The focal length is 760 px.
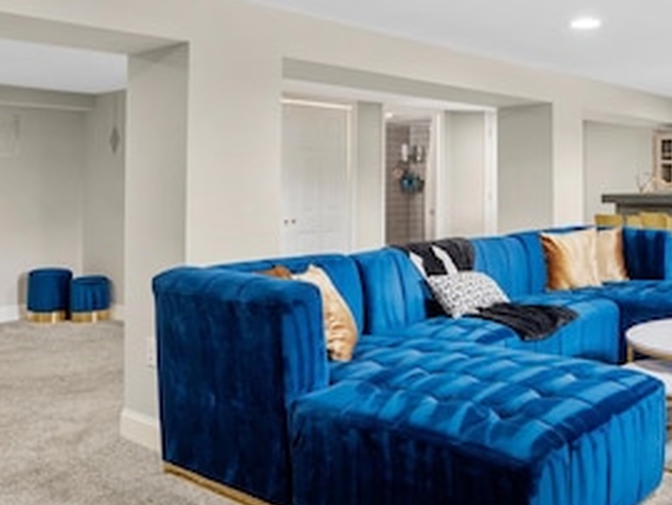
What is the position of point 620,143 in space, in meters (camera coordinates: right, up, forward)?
(3.72, 1.42, 9.35)

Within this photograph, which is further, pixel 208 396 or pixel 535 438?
pixel 208 396

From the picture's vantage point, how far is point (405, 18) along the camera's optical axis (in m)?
4.24

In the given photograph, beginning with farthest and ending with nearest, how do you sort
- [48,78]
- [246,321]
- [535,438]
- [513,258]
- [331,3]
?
[48,78] > [513,258] > [331,3] > [246,321] > [535,438]

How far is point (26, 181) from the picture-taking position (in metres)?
7.83

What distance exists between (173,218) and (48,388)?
1.90 meters

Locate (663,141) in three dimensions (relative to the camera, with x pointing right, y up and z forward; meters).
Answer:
(4.25, 1.44, 9.23)

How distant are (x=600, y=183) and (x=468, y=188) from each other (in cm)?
168

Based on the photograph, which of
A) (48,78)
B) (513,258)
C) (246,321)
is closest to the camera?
(246,321)

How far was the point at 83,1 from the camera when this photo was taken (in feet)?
11.1

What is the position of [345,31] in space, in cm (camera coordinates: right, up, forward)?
(7, 132, 442)

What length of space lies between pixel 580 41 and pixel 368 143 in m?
3.90

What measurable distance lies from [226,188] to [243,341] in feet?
3.52

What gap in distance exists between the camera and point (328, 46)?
4335 mm

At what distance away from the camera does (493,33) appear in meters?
4.60

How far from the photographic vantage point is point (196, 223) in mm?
3754

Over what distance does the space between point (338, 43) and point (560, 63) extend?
2.19m

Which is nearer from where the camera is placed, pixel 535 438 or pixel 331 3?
pixel 535 438

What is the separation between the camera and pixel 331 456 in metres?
2.72

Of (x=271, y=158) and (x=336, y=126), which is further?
(x=336, y=126)

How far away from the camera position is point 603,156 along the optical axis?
9.16 metres

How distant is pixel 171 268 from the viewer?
3723 millimetres

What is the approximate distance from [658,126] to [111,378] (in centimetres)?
699
